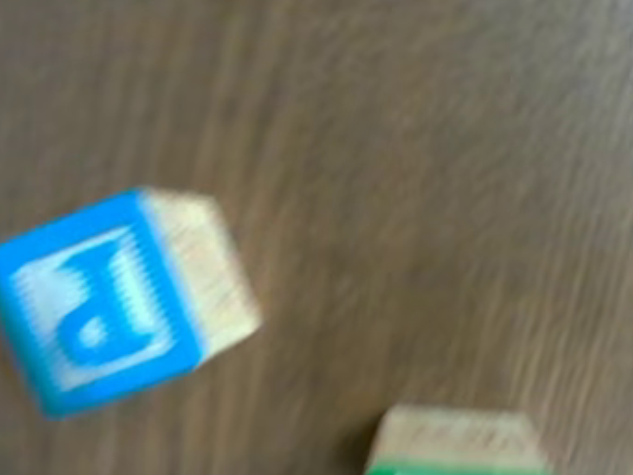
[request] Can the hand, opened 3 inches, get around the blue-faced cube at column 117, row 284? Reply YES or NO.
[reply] YES
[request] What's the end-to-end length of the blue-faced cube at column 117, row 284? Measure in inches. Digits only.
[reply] 1.7
